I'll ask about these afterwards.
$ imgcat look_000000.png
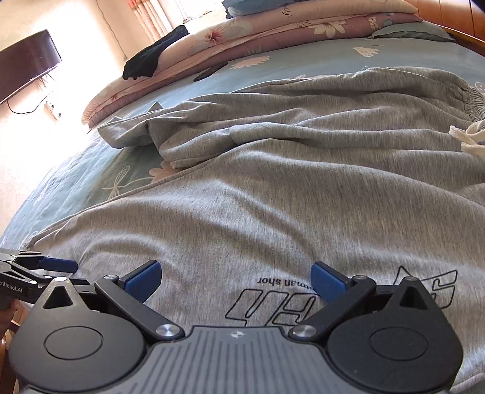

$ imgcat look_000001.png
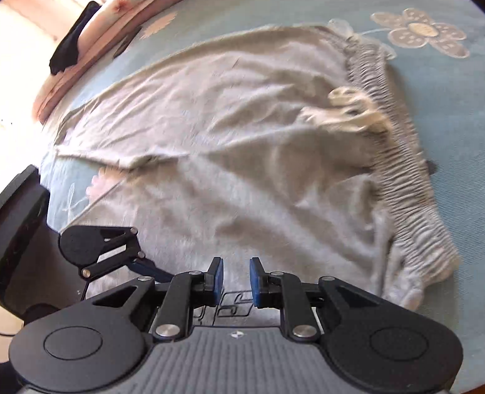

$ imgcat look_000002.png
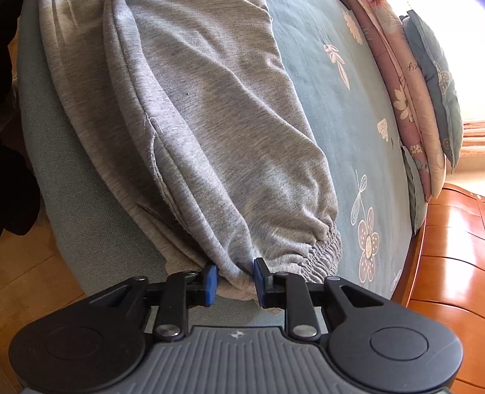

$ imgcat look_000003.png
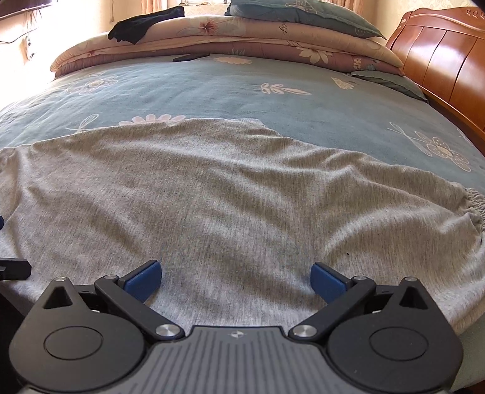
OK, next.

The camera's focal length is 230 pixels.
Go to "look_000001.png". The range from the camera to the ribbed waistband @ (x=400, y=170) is 15.7 cm.
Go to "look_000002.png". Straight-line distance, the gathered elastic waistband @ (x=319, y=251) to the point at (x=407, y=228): 86.7 cm.
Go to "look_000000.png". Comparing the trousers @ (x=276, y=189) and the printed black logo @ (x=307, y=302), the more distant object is the trousers.
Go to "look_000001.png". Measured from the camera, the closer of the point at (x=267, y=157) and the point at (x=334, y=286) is the point at (x=334, y=286).
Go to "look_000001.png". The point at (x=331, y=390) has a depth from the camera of 3.2 cm.
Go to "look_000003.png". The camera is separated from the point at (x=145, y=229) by 16.7 cm.
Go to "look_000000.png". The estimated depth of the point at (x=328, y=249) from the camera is 14.9 cm.
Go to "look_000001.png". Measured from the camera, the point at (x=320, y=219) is 18.0 cm away.
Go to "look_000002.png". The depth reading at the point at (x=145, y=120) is 11.4 cm.
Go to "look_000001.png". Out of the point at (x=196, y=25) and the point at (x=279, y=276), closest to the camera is the point at (x=279, y=276).
